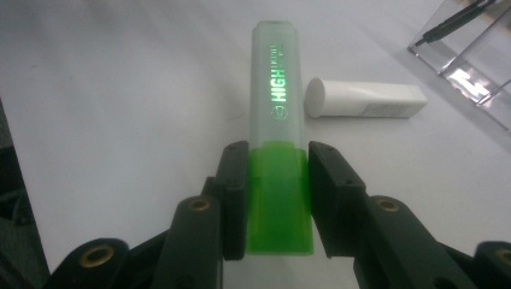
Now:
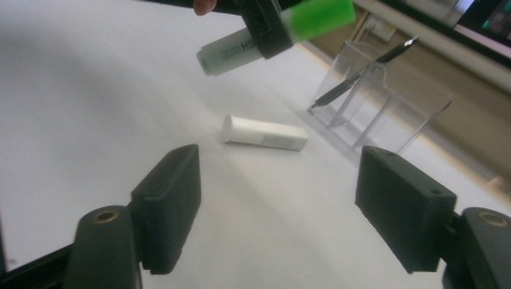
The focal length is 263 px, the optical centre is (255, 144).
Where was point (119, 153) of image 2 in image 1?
[184, 151]
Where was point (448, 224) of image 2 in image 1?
on the gripper
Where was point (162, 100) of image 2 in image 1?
[222, 60]
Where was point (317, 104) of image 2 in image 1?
[425, 40]
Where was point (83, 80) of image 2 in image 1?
[121, 43]
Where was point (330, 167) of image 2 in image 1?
[453, 139]
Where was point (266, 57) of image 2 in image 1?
moved
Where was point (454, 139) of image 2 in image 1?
out of view
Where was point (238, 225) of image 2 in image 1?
hidden
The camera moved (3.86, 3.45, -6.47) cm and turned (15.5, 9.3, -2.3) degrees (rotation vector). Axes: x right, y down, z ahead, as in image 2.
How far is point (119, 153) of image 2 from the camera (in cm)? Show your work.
Same point in image 1: (184, 151)
Lens distortion: small
Corrected for the turn = (184, 151) rotated by (-15.5, -9.3, 2.3) degrees = (129, 223)
Parallax in y = 223 - 153 = 70 px
Pixels from centre = 223 - 144 = 79 px
Depth = (focal length × move down - pixels from centre × move ahead) / parallax = (263 × 3.45 - 79 × (-6.47)) / 70 = (907.35 - (-511.13)) / 70 = 1418.48 / 70 = 20.3 cm
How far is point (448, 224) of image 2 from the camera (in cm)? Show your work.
Same point in image 1: it moves with the camera, so can't triangulate
Depth by eye ≈ 6.8 cm
